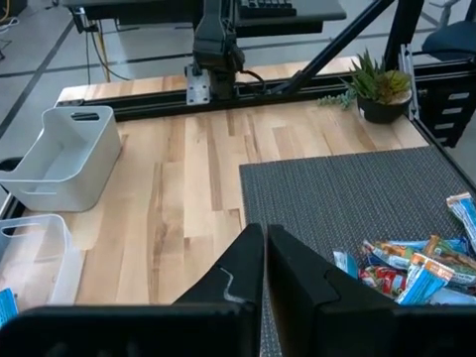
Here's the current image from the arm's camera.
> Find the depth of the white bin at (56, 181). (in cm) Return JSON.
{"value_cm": 46.6}
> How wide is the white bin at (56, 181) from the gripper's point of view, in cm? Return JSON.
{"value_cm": 22.1}
